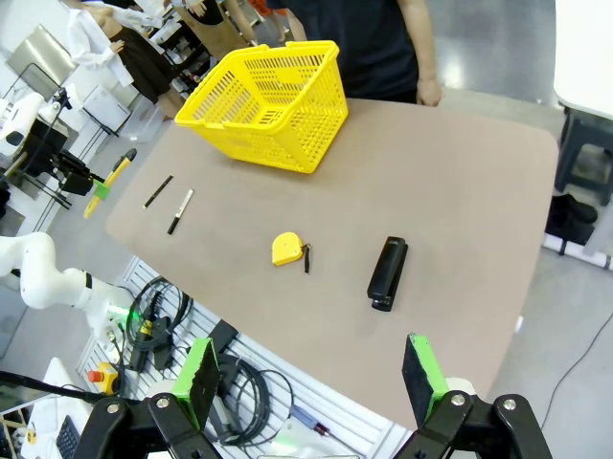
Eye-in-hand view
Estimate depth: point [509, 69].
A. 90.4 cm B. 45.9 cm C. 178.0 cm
C
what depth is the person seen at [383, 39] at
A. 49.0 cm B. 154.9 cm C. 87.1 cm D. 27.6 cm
C
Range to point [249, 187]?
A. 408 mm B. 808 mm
B
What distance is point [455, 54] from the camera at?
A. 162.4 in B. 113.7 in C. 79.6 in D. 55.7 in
C
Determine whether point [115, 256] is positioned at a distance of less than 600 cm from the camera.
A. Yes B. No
A
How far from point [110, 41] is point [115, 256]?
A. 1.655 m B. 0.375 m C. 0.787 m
A
